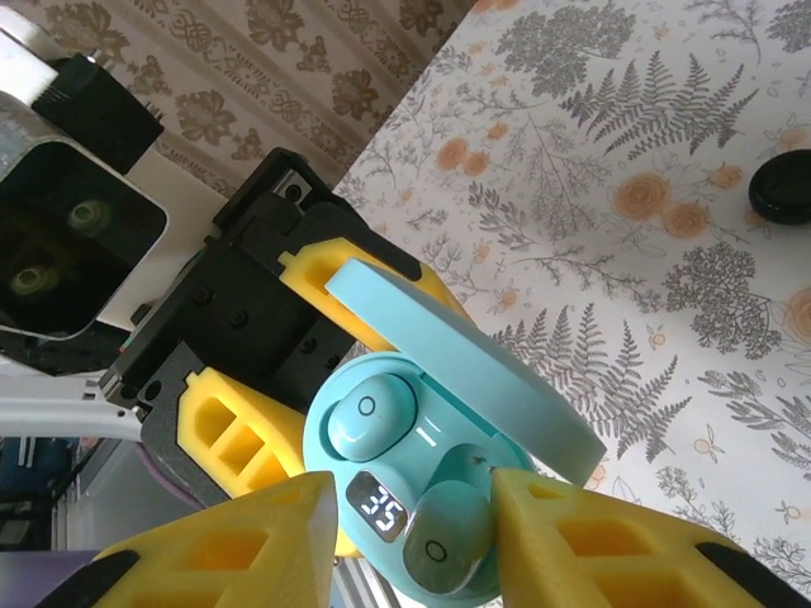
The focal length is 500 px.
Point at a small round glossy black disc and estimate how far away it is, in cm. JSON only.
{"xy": [781, 183], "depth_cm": 30.7}
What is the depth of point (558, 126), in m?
0.46
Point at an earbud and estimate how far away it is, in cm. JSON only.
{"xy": [375, 414], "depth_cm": 10.5}
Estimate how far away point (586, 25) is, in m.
0.48
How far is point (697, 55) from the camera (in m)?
0.39
